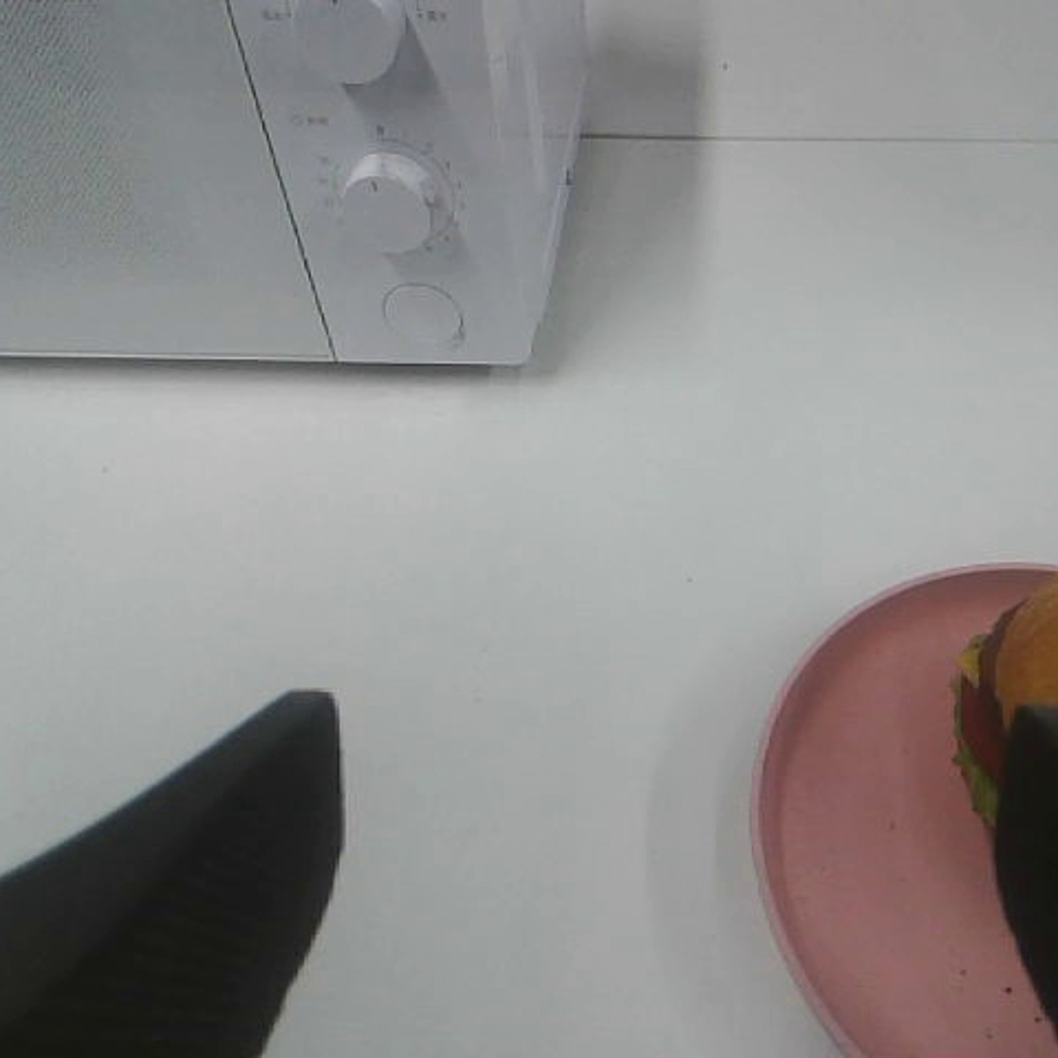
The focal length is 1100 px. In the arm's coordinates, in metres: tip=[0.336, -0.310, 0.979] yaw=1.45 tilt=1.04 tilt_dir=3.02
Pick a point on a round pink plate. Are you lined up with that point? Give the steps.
Round pink plate: at (787, 816)
Where the gripper would land if lowered vertically: below the picture
Error right in the picture ≈ 0.042 m
Error up in the picture ≈ 0.095 m
Picture right, in the arm's axes = (cos(yaw), sin(yaw)) = (cos(1.45), sin(1.45)) = (0.121, 0.993)
Picture up, in the arm's axes = (-sin(yaw), cos(yaw)) = (-0.993, 0.121)
Move = error right · picture right + error up · picture up = 0.042 · (0.121, 0.993) + 0.095 · (-0.993, 0.121) = (-0.089, 0.053) m
Goal = tip + move = (0.336, -0.310) + (-0.089, 0.053) = (0.247, -0.257) m
Distance to move = √((-0.089)² + 0.053²) = 0.104 m
Lined up (within 0.02 m)? 0.104 ≥ 0.02, so no
